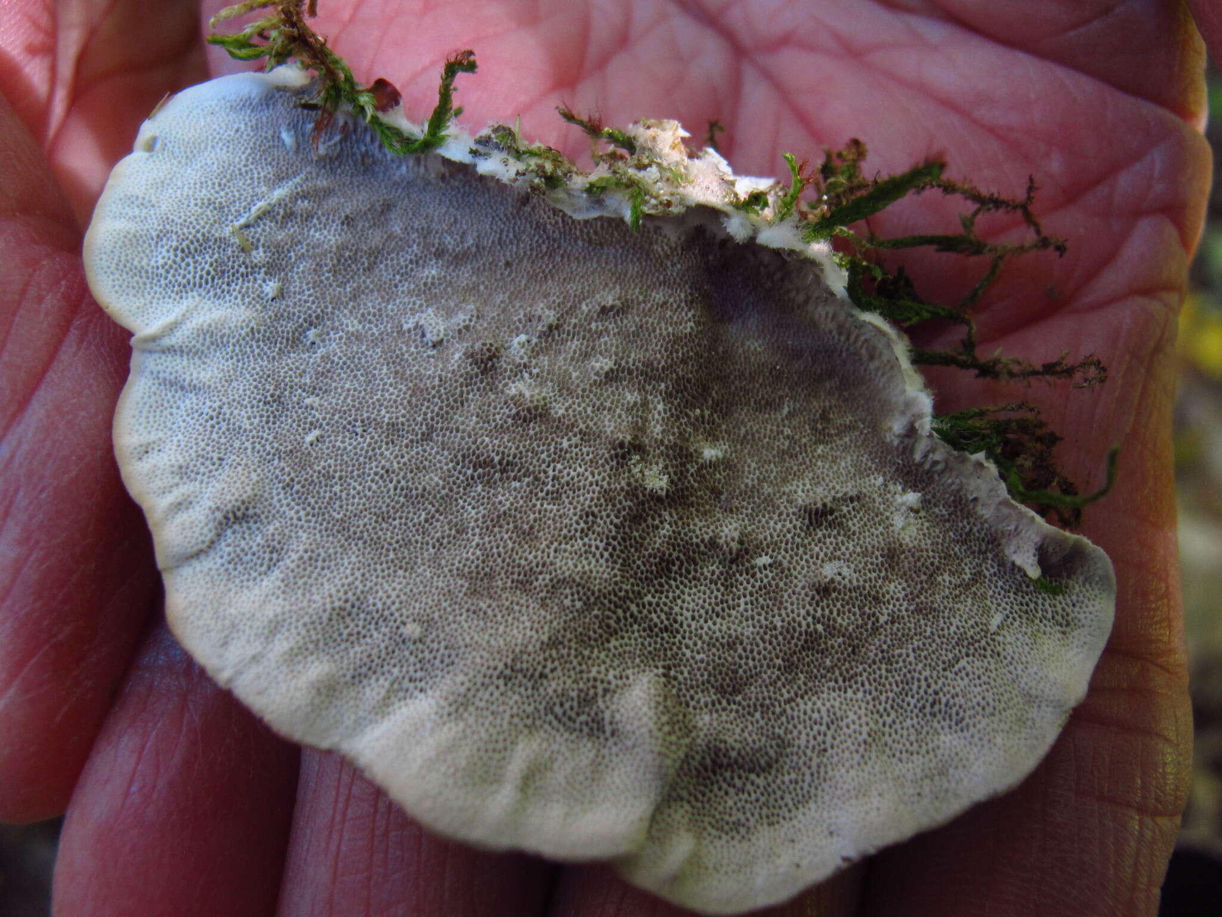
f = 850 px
To grasp the moss sprig at <1023, 457>, the gripper must open about 6 millimetres.
